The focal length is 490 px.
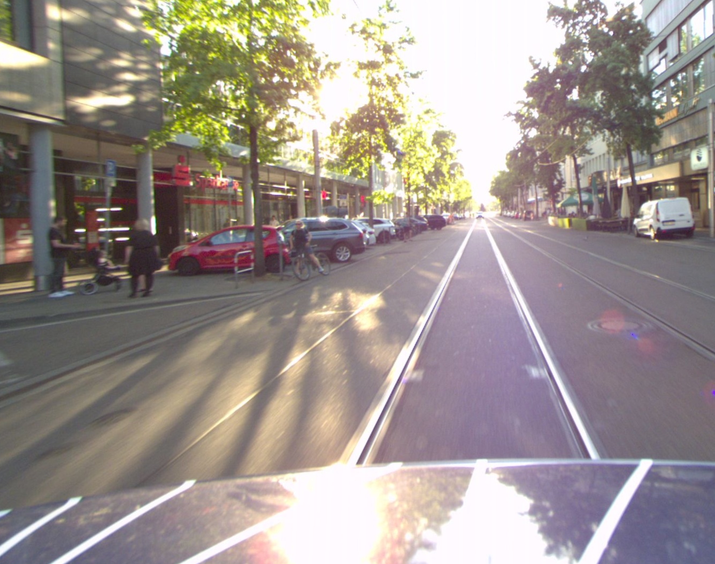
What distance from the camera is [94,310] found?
11339 mm

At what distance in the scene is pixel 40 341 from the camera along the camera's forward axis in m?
9.06

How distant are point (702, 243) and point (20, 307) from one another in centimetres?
2023

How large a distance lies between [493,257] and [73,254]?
11.4m

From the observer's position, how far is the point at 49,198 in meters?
13.4

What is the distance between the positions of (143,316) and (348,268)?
7783 mm

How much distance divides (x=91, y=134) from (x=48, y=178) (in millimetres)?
1834

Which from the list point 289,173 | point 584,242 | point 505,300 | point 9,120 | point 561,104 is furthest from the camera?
point 289,173

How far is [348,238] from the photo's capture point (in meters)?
18.8

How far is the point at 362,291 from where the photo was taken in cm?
1166

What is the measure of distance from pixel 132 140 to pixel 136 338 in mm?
8668

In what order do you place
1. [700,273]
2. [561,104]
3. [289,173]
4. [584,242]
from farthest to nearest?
1. [289,173]
2. [561,104]
3. [584,242]
4. [700,273]

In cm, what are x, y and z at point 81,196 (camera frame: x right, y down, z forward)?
(-946, -325, 2042)

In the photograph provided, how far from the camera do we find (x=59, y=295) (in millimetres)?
12606

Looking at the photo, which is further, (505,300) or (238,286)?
(238,286)

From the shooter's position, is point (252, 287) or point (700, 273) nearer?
point (700, 273)

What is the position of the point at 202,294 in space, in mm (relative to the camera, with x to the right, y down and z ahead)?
(-3404, 193, 12999)

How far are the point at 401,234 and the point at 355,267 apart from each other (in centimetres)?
1537

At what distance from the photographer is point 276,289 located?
13.2 m

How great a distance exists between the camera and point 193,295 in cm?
1294

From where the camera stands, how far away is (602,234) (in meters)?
25.8

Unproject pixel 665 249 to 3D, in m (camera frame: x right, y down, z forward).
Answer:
(10.92, -1.01, 15.23)

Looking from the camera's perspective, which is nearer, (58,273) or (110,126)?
(58,273)
